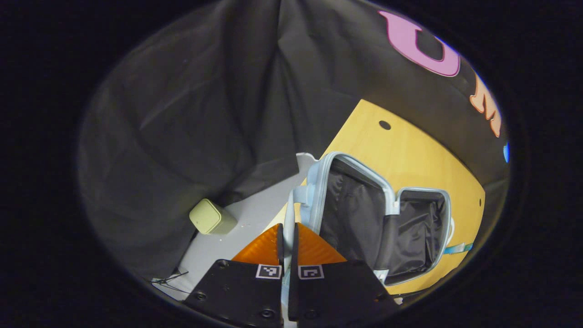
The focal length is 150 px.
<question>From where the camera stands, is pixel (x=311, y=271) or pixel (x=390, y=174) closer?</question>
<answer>pixel (x=311, y=271)</answer>
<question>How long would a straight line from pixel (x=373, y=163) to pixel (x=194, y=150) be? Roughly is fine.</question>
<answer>around 60 cm</answer>
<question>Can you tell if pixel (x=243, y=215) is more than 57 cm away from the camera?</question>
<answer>yes</answer>
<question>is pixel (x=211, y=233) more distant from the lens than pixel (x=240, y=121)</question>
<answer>yes</answer>
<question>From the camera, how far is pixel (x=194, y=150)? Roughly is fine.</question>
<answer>around 44 cm</answer>
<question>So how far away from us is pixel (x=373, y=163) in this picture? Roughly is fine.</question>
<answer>around 40 cm</answer>
